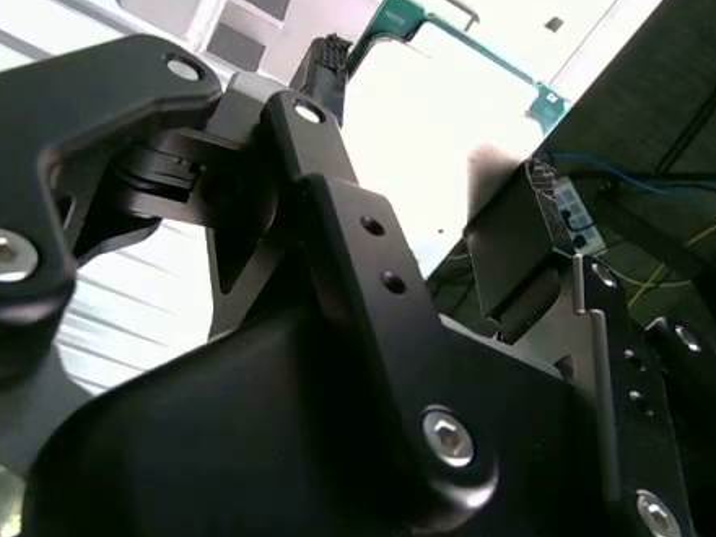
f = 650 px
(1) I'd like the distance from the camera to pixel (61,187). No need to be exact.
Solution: 3 inches
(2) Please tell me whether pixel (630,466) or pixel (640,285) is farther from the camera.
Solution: pixel (640,285)
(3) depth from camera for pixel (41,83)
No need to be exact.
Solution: 3 inches
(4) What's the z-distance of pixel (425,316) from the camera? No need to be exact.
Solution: 3 inches
